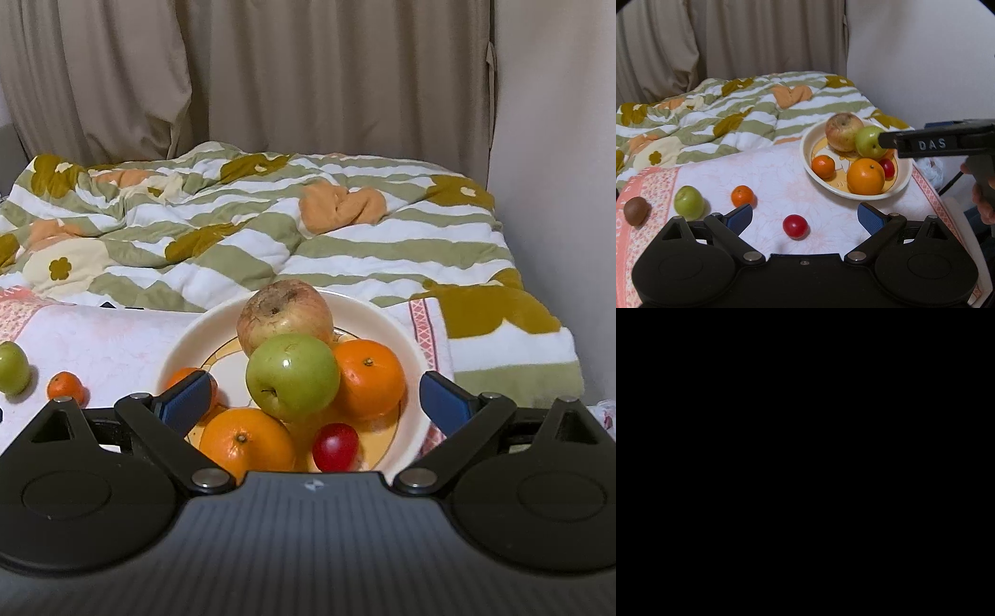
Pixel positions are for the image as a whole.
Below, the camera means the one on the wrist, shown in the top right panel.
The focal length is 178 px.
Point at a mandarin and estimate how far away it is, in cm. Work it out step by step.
Position in the image: (823, 166)
Edges: (811, 168), (835, 167)
Apparent span = √((835 − 811)² + (168 − 167)²) = 24 px
Real span ≈ 3.6 cm
Depth = focal length × real span / apparent span = 178 × 3.6 / 24 = 26.7 cm
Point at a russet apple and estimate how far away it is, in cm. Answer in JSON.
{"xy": [842, 135], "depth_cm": 28.3}
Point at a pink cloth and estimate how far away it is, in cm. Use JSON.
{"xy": [777, 175], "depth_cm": 29.4}
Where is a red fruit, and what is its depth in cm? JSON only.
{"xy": [795, 225], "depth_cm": 21.1}
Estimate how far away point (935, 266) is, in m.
0.044
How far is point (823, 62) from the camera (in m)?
1.293
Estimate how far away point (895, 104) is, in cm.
84.1
